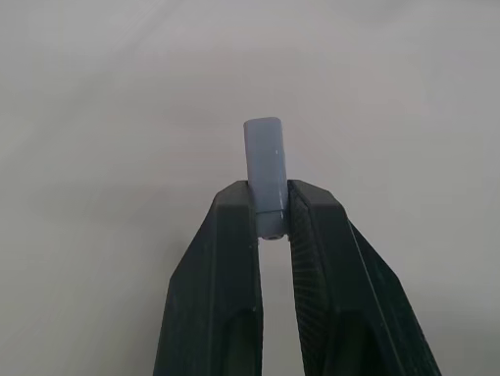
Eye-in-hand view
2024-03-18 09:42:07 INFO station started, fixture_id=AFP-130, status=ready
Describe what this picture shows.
Two dark gripper fingers pinch a small grey cylindrical object above a plain, pale surface.

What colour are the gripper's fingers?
Black

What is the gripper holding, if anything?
A small cylindrical object

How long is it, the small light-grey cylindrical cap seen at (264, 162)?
Best guess, 3.0cm.

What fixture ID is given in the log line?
AFP-130

